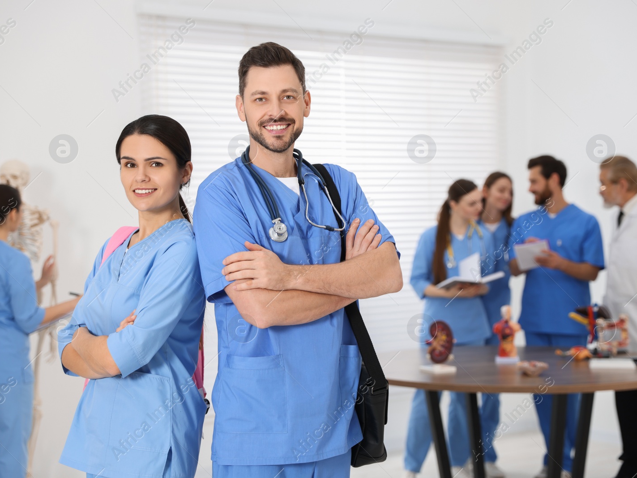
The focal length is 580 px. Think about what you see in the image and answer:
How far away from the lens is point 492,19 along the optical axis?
4429 mm

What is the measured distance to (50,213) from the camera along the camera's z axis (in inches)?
128

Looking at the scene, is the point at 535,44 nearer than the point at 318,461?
No

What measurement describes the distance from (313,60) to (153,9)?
3.41 feet

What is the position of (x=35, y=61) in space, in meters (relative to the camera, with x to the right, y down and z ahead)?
(-1.58, -0.99, 3.28)

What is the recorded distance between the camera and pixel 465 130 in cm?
436

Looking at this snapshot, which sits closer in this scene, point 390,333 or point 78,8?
point 78,8

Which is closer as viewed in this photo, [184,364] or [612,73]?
[184,364]

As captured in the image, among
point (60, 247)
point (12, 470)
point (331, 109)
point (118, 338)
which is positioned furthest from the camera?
point (331, 109)

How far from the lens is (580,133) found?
415 centimetres

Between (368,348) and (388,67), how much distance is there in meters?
3.08

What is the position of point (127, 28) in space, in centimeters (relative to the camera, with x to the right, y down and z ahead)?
(-113, -124, 345)

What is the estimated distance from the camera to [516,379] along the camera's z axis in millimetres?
2154

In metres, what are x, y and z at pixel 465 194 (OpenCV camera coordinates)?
(0.86, -0.26, 3.36)

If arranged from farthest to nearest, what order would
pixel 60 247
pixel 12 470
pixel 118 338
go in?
pixel 60 247, pixel 12 470, pixel 118 338

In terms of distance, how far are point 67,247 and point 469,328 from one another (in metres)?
2.30

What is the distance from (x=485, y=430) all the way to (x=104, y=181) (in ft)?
8.75

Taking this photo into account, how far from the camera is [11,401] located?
8.70ft

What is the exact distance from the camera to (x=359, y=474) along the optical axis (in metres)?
3.47

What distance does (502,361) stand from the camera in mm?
2536

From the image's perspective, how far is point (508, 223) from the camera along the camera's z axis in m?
3.59

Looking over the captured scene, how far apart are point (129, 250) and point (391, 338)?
9.10 feet

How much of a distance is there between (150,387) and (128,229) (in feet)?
1.49
